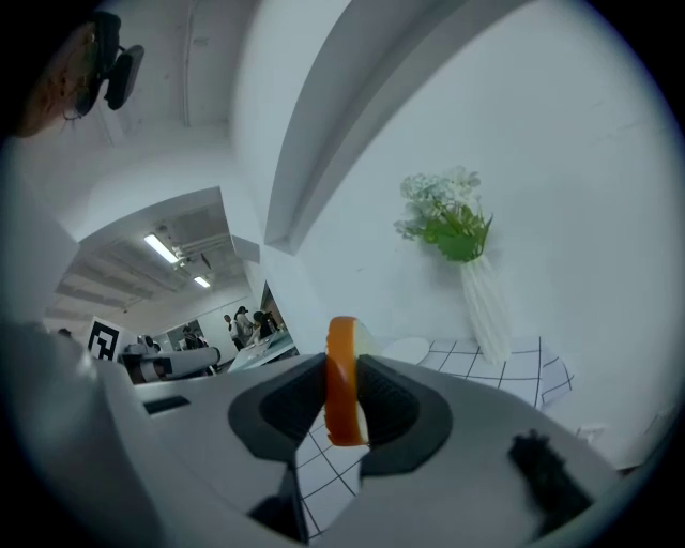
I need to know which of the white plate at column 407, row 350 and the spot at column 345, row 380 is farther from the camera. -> The white plate
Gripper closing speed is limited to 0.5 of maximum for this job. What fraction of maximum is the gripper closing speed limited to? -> The gripper closing speed is limited to 0.5 of maximum.
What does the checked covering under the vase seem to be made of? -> Cloth
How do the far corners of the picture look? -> Dark, almost black
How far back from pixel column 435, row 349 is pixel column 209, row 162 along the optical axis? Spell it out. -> Sixty-six centimetres
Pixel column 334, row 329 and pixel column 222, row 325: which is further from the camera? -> Pixel column 222, row 325
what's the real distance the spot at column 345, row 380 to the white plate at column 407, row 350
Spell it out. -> Forty-one centimetres
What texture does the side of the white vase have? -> Ridged, with lengthwise grooves
